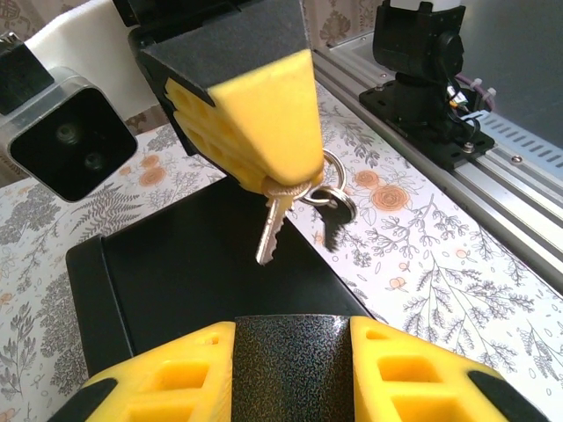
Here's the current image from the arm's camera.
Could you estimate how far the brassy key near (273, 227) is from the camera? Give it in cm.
11.1
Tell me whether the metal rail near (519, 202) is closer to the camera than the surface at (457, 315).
Nope
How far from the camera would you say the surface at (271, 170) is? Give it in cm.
10.7
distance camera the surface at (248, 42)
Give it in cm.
11.0
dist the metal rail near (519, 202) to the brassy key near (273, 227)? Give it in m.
0.334
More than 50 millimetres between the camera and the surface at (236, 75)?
Yep
